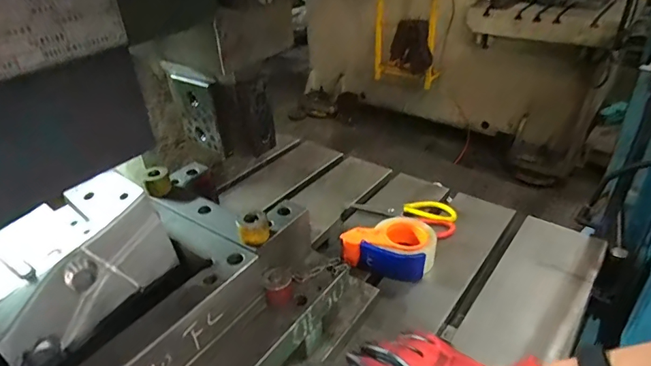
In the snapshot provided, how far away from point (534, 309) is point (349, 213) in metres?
0.399

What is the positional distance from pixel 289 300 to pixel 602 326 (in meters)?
0.650

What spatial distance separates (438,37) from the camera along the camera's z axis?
2.583 metres

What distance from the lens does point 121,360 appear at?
1.393ft

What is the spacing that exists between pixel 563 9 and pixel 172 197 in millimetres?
2117

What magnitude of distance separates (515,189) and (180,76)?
2158 millimetres

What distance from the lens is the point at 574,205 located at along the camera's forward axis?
2.401 metres

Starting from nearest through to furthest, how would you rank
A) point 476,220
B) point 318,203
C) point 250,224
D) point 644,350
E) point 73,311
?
point 644,350, point 73,311, point 250,224, point 476,220, point 318,203

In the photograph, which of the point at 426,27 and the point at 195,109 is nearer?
the point at 195,109

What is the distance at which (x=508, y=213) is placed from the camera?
91.2 cm

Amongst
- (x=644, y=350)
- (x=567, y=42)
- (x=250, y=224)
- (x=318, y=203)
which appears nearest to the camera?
(x=644, y=350)

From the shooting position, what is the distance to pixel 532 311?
0.696m

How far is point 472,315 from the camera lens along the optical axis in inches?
27.70

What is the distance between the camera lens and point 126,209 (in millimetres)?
505

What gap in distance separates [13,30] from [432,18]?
2.562 meters

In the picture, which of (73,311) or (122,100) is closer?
(122,100)

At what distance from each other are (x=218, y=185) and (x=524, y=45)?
1874 mm

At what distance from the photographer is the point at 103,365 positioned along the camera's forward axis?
1.359 ft

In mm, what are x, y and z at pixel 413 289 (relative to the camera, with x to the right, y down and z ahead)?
(147, 179, 732)

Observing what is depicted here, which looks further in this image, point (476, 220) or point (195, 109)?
point (476, 220)

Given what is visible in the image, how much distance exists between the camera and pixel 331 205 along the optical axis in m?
1.055

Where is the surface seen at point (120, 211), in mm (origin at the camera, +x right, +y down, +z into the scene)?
(-237, 33, 501)

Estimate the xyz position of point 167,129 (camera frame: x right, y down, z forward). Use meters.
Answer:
(-0.349, -0.118, 0.962)
